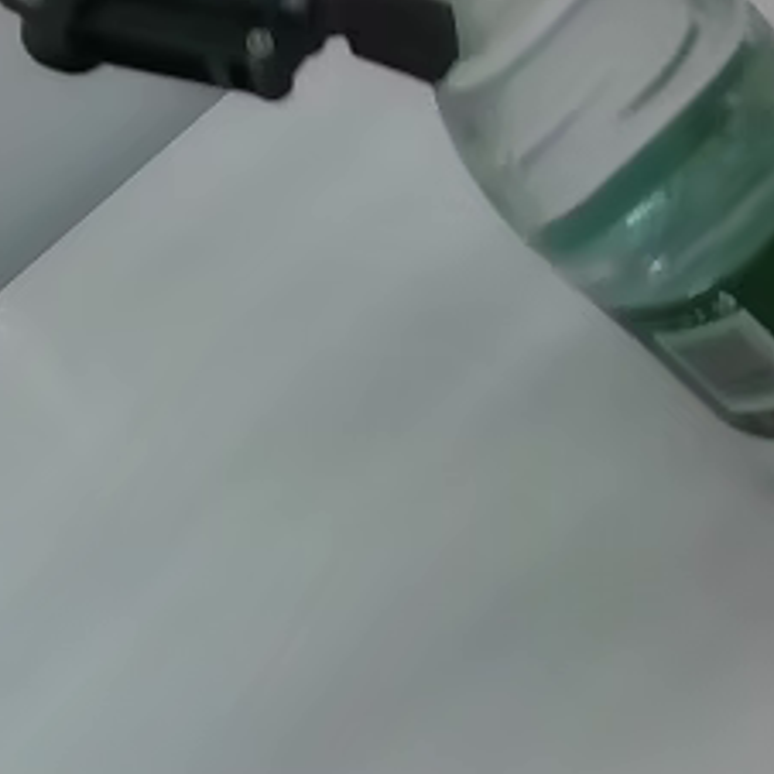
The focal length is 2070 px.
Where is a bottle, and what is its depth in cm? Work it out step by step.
Position in the image: (628, 114)
Endpoints: (545, 256), (770, 30)
Size in the image = √((770 - 545)² + (256 - 30)²) = 319 px
Physical size ≈ 5.9 cm
Depth = focal length · physical size / size in the image = 2070 · 5.9 / 319 = 38.3 cm
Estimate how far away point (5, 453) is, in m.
0.75
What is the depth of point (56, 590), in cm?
64.9
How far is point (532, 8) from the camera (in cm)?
37.9
